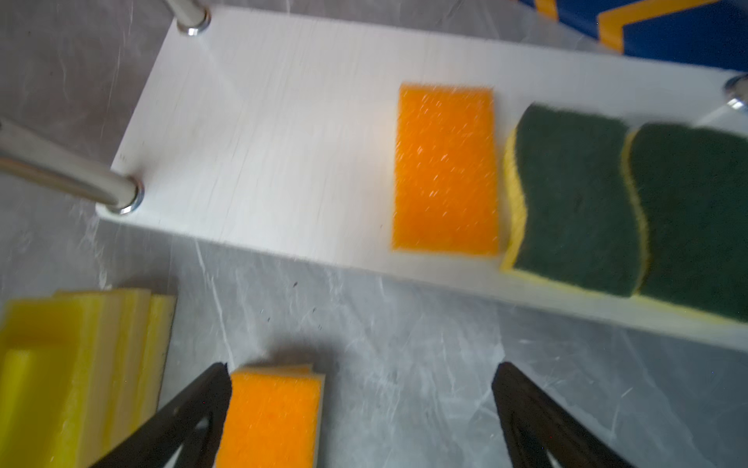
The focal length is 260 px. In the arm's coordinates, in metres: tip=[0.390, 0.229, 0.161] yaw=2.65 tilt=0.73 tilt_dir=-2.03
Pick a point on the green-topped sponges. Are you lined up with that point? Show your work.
Green-topped sponges: at (575, 198)
Where the gripper would land if lowered vertically: (373, 336)
Offset right in the image: about 0.130 m
Offset up in the image: about 0.086 m
Image right, in the arm's axes = (cos(yaw), sin(yaw)) = (cos(2.65), sin(2.65)) = (-0.882, 0.472)
Image up, in the arm's axes = (-sin(yaw), cos(yaw)) = (-0.472, -0.882)
Move = offset right * image right + offset up * image up = 0.130 * (-0.882, 0.472) + 0.086 * (-0.472, -0.882) = (-0.155, -0.014) m
Target = tip + move = (0.390, 0.229) + (-0.155, -0.014) = (0.235, 0.215) m
Distance to move = sqrt((-0.155)^2 + (-0.014)^2) = 0.156 m
Lined up (within 0.02 m)? 0.156 >= 0.02, so no
